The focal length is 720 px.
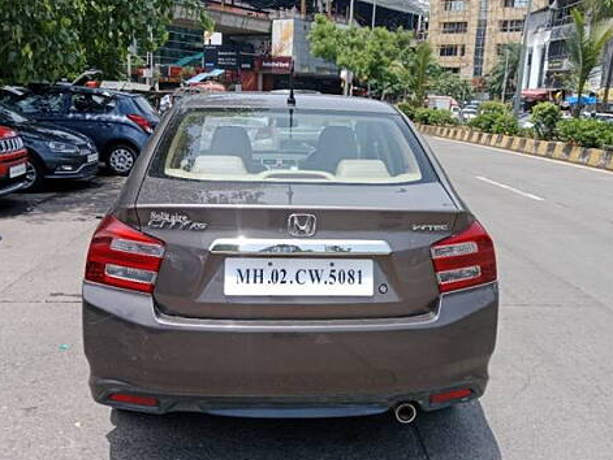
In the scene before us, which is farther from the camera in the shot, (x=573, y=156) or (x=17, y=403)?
(x=573, y=156)

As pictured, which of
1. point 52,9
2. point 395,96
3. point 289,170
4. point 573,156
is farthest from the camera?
point 395,96

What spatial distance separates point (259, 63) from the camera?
6989cm

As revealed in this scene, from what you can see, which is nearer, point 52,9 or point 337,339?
point 337,339

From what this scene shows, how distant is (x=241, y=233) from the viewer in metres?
2.70

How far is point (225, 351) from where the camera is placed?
2.66 meters

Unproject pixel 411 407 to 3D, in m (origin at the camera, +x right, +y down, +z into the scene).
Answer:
(0.43, 0.72, 2.90)

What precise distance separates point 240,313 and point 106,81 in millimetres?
25401

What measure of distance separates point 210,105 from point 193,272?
140 centimetres

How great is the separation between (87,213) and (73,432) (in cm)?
657

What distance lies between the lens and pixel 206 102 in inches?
155

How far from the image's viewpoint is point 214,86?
4732cm

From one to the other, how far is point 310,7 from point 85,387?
243ft

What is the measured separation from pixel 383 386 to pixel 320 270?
0.51 m

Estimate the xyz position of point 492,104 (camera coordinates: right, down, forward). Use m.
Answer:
(7.93, -5.35, 30.38)

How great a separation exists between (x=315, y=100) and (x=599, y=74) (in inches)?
2280

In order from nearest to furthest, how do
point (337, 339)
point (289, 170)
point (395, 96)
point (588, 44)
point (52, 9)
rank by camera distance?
point (337, 339)
point (289, 170)
point (52, 9)
point (588, 44)
point (395, 96)

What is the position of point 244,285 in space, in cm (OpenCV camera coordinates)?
(-24, 21, 271)

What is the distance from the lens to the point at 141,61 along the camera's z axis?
14148 millimetres

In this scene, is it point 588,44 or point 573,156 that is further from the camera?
point 588,44

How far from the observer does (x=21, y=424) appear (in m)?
3.38

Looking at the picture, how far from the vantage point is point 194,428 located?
339cm

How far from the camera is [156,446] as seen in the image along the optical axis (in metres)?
3.22
